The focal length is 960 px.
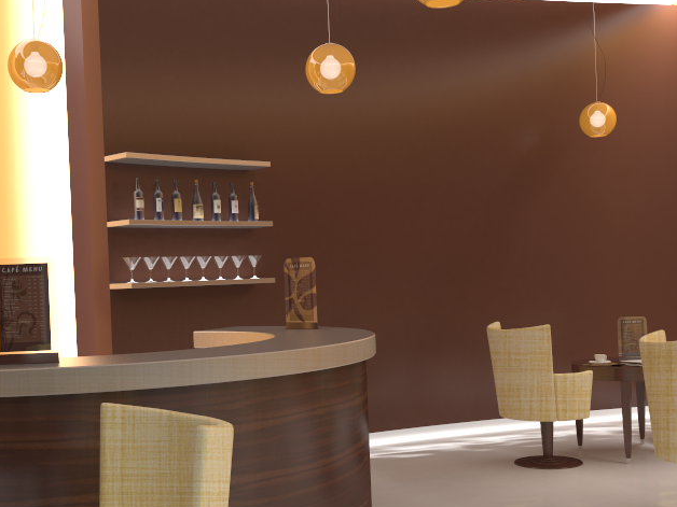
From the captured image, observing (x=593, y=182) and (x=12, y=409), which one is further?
(x=593, y=182)

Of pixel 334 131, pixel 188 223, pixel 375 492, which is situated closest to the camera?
pixel 375 492

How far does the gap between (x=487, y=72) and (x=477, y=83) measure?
15 cm

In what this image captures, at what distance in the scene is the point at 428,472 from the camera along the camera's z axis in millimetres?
6707

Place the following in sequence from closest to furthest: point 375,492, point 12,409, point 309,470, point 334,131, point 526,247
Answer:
point 12,409
point 309,470
point 375,492
point 334,131
point 526,247

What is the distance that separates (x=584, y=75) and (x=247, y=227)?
11.9 ft

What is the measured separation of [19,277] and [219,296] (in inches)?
135

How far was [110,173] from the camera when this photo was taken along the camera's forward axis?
21.2ft

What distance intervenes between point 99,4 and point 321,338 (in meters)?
3.23

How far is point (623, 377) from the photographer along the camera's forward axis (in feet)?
22.3

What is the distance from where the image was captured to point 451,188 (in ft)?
27.3

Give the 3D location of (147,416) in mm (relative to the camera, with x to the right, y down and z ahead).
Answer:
(-600, 510, 2956)

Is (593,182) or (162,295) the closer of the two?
(162,295)

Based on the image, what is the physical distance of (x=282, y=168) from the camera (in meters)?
7.51

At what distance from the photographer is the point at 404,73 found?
26.8 ft

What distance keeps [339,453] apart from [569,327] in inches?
194

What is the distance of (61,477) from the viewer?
3.47 meters

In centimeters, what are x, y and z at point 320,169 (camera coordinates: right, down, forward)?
(-15, -67, 772)

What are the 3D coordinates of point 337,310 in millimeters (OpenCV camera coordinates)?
(-6, 464, 7744)

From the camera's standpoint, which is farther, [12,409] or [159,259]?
[159,259]

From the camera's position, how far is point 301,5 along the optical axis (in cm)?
768

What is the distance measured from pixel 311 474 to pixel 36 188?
381 cm

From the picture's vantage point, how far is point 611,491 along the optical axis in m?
5.95
